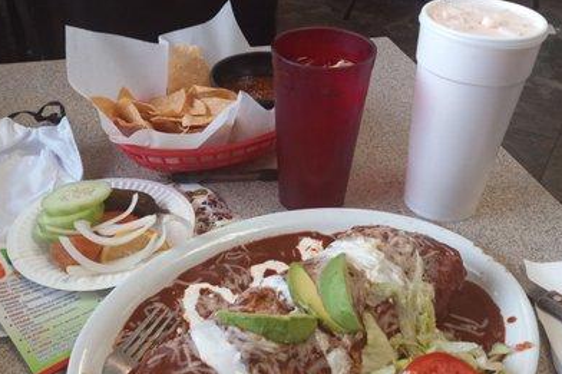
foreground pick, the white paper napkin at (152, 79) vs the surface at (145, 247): The surface at (145, 247).
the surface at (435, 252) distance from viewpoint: 60 cm.
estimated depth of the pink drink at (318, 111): 65 cm.
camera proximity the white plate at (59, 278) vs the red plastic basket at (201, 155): The white plate.
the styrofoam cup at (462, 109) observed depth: 64 cm.
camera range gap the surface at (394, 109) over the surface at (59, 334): 28 cm.
